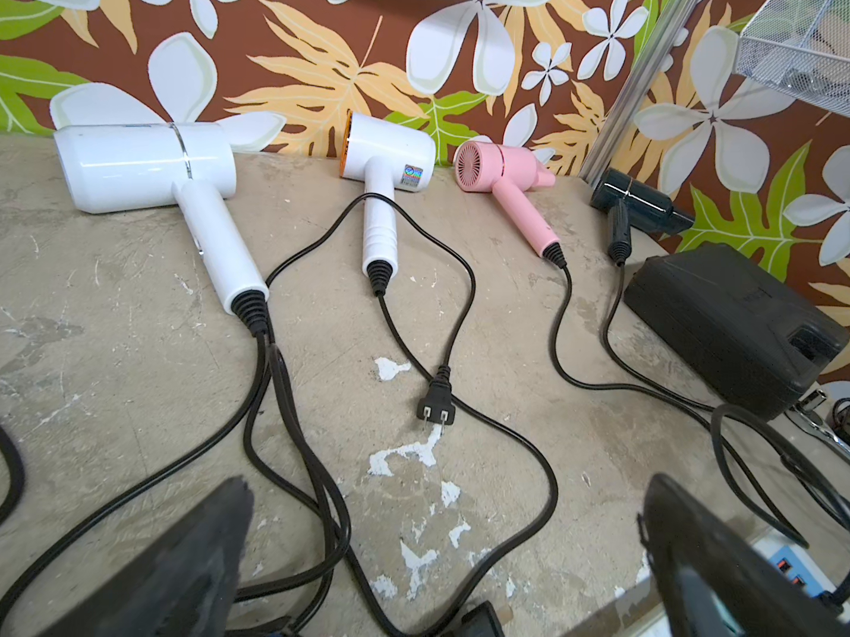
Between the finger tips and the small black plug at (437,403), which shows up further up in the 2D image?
the small black plug at (437,403)
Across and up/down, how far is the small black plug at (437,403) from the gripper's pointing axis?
1.0 cm to the left; 12.0 cm down
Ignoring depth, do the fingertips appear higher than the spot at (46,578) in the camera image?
yes
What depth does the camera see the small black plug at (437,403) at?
29.0 cm
